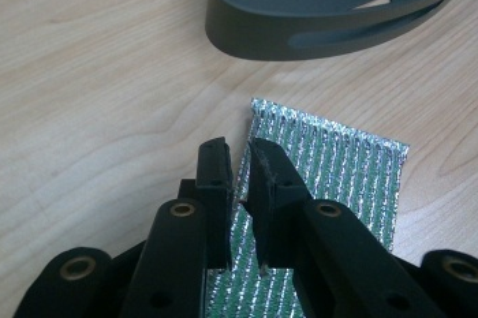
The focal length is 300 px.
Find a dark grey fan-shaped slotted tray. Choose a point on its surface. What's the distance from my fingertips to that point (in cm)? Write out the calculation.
Where the fingertips would meet: at (237, 171), depth ≈ 11.2 cm
Dark grey fan-shaped slotted tray: at (303, 25), depth ≈ 16.7 cm
Ahead = object depth - fingertip depth = 16.7 - 11.2 = 5.5 cm
Right of the fingertips ≈ 4.3 cm
Down from the fingertips ≈ -8.0 cm
Straight-line distance = √(ahead² + right² + down²) = √(5.5² + 4.3² + (-8.0)²) = 10.6 cm
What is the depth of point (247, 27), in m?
0.170
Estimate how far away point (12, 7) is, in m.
0.200
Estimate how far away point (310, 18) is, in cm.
16.2
